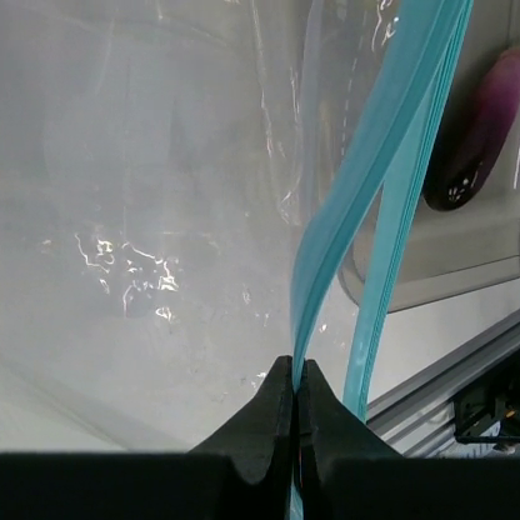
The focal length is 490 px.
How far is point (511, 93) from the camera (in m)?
0.373
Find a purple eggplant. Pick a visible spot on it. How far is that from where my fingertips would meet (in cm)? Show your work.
Where the fingertips would meet: pixel (299, 368), depth ≈ 14.9 cm
Purple eggplant: pixel (501, 88), depth ≈ 37.3 cm
Ahead = object depth − fingertip depth = 37.3 − 14.9 = 22.4 cm
Right of the fingertips ≈ 15.3 cm
Down from the fingertips ≈ -18.6 cm
Straight-line distance = √(ahead² + right² + down²) = √(22.4² + 15.3² + (-18.6)²) = 32.9 cm
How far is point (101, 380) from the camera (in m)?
0.307
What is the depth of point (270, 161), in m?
0.324
